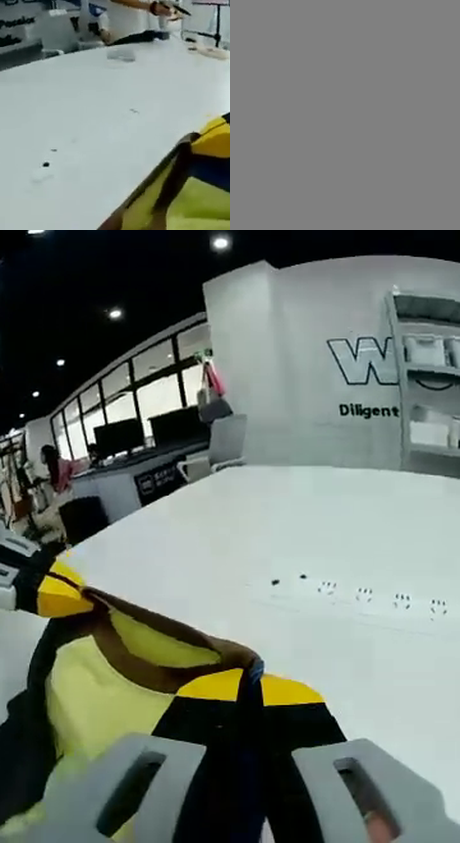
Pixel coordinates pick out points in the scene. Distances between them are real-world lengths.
* **distance between the point at 209,83 and the point at 180,50:** 63.1 cm
* **estimated depth of the point at 171,228:** 17.9 cm
* **the point at 87,43 distance from lens:** 219.6 cm
* **distance camera to the point at 180,50:** 123.3 cm
* **the point at 60,150 distance from viewpoint:** 31.5 cm
* **more distant of the point at 209,83 / the point at 161,132:** The point at 209,83
* **camera-to-point at 150,83 distance:** 62.1 cm
